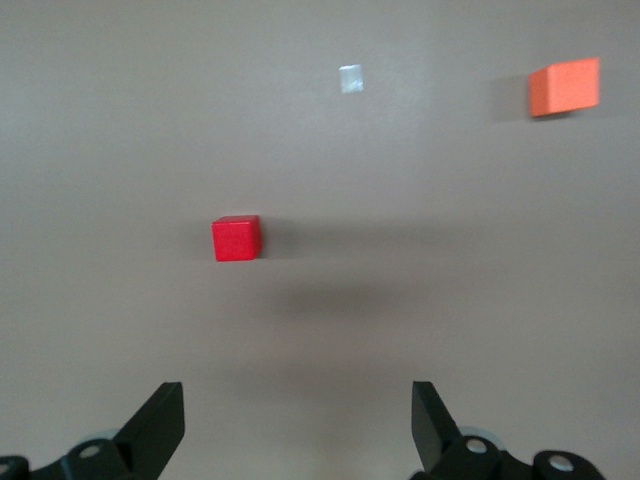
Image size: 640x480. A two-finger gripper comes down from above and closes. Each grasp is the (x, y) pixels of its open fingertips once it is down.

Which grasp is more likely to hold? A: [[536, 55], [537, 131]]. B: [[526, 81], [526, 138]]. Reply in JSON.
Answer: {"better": "A", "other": "slips"}

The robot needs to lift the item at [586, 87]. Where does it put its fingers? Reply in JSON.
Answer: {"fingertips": [[549, 56], [555, 125]]}

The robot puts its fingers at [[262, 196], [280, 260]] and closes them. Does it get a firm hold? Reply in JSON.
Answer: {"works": false, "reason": "slips"}

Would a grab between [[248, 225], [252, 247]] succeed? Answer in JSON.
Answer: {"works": false, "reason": "too_narrow"}

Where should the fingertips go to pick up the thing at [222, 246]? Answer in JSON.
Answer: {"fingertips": [[230, 207], [242, 266]]}

